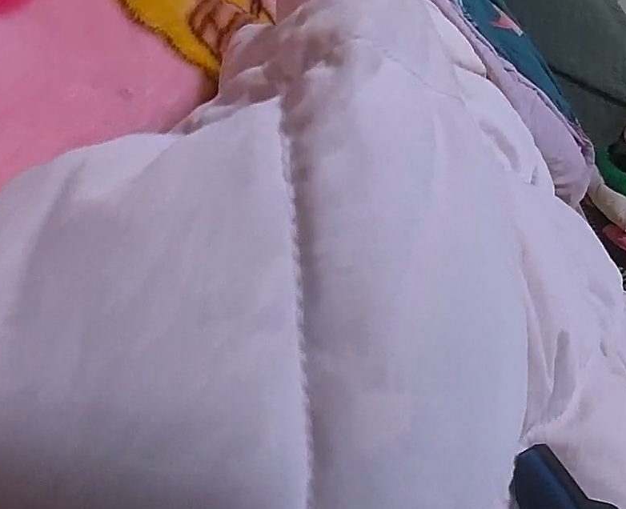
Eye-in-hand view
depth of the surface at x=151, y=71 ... 0.2 m
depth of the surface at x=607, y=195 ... 1.5 m
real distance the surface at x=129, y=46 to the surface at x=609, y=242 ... 1.6 m
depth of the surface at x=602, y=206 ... 1.5 m
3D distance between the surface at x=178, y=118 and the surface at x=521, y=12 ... 1.7 m
